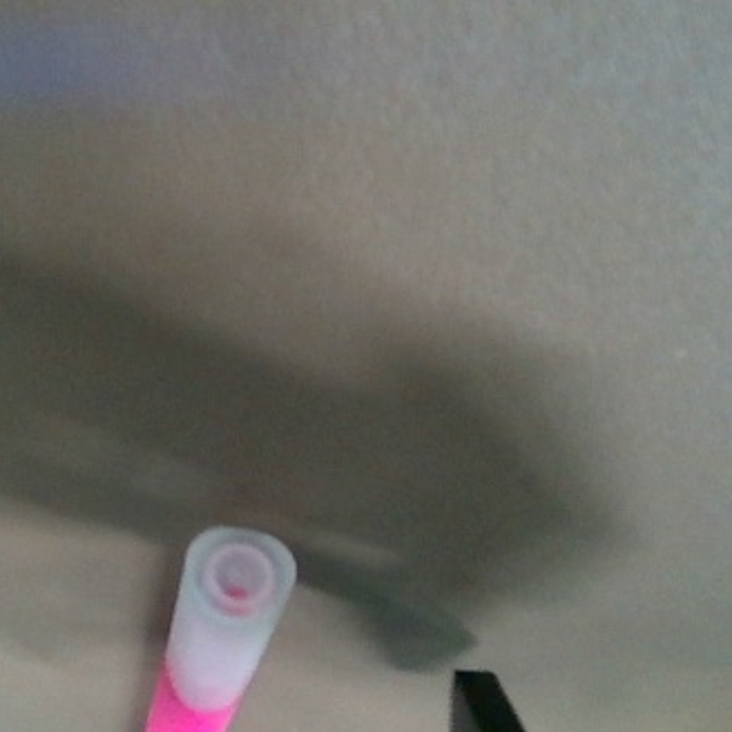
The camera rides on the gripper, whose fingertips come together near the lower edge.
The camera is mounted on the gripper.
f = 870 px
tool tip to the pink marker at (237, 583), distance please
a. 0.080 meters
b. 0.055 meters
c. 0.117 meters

b.

